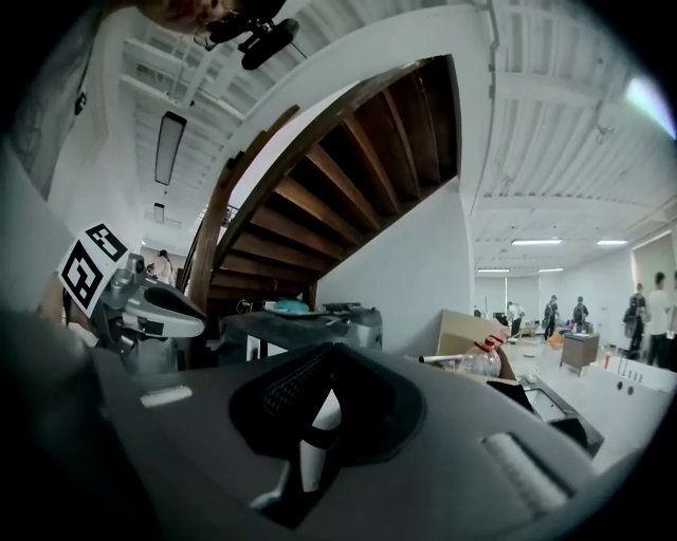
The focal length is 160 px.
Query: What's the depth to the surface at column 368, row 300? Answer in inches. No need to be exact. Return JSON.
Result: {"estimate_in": 66}
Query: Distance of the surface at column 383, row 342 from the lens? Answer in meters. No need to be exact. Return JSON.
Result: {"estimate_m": 1.51}
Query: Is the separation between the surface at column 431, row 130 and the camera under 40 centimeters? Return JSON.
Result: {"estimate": false}
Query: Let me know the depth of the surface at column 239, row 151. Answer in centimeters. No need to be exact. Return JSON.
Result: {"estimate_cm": 114}
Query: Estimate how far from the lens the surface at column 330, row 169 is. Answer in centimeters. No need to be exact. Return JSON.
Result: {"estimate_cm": 93}
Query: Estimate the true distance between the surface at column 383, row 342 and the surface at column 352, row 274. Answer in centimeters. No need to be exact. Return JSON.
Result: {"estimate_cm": 82}
